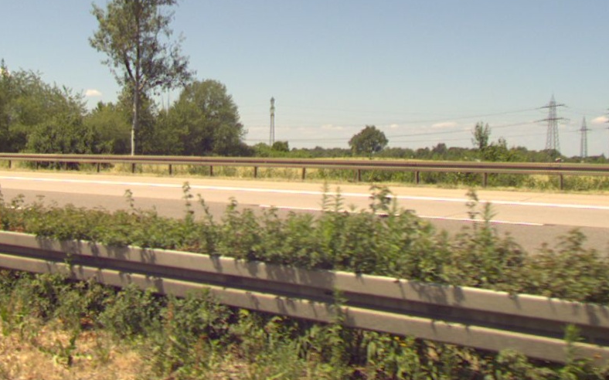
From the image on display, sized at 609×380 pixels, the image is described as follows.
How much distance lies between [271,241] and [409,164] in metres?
12.7

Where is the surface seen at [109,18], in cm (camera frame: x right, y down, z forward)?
(-865, -742, 3311)

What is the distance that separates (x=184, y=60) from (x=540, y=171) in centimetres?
1981

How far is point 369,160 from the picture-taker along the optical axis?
2731 cm

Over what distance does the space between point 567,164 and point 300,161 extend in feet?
26.8

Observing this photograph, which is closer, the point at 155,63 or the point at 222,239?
the point at 222,239

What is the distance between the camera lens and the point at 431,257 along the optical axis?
10.6 metres

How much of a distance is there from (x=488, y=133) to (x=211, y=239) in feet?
51.9

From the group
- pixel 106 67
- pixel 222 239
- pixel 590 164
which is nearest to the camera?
pixel 222 239

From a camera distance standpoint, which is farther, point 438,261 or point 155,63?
point 155,63

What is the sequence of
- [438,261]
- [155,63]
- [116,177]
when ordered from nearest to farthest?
[438,261]
[116,177]
[155,63]

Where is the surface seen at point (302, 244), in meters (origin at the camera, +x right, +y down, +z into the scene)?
(-0.06, 0.77, 11.49)

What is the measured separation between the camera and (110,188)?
2422 centimetres

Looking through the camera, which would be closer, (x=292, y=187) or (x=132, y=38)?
(x=292, y=187)

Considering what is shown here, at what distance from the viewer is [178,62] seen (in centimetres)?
3670

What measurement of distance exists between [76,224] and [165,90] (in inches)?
943

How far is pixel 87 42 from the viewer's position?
32610 millimetres

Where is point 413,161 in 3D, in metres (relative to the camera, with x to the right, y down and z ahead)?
(3.70, -1.03, 28.14)

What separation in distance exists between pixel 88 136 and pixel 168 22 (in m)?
6.64

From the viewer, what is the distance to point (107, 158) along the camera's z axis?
121 ft

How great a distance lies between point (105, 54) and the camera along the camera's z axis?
33.3 meters

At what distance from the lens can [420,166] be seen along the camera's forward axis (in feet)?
77.9

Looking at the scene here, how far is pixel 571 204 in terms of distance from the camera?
723 inches
